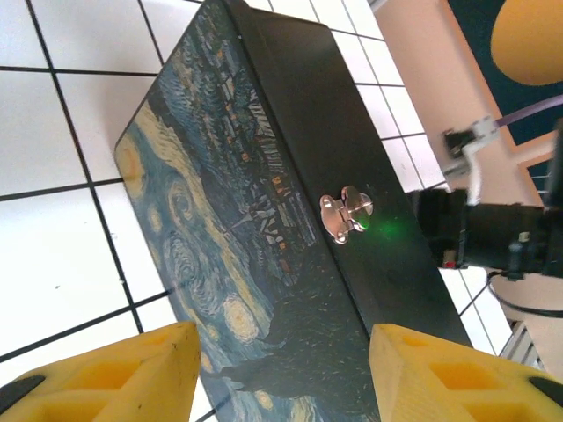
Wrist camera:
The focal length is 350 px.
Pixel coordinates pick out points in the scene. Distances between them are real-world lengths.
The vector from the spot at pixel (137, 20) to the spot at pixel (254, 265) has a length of 11.8 inches.
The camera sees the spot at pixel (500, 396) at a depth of 2.3 inches.
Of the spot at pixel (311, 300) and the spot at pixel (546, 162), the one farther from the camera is the spot at pixel (546, 162).
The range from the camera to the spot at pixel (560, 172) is 9.3 inches.
